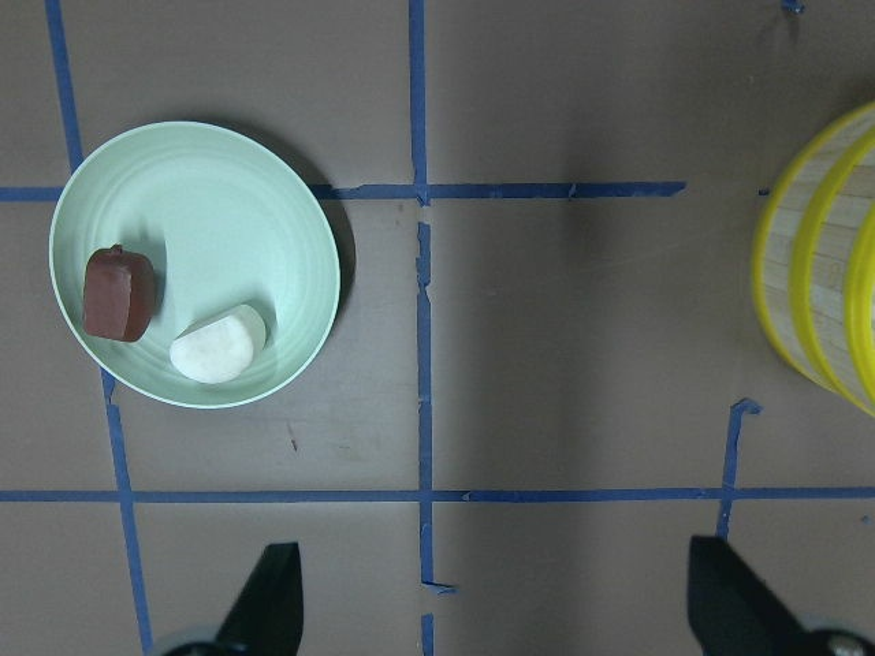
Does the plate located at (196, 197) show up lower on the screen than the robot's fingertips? No.
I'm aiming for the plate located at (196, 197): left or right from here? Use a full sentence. Horizontally, the plate located at (196, 197) is offset from the gripper to the left.
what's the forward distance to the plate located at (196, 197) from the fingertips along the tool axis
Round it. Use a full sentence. In the pointing direction, the distance still to close between the jaws and the plate located at (196, 197) is 30 cm.
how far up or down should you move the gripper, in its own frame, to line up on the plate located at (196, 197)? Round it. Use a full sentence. In the gripper frame, the vertical correction needed to align with the plate located at (196, 197) is 12 cm up.
